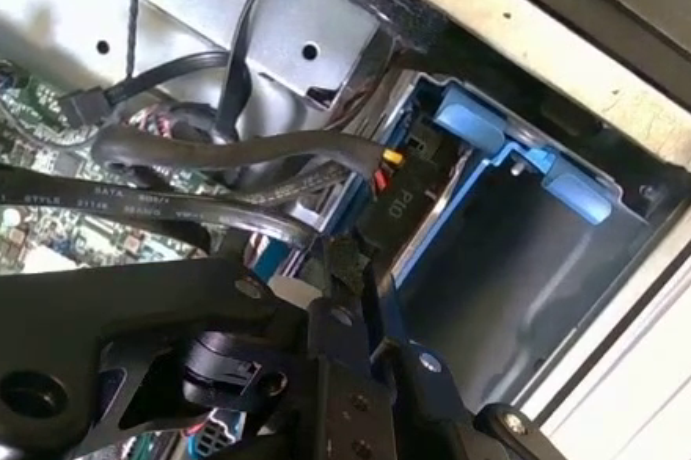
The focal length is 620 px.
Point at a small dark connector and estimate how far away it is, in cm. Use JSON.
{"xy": [84, 107], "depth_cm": 25.4}
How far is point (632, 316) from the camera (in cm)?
14.8
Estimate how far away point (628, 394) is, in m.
0.344
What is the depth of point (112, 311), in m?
0.087
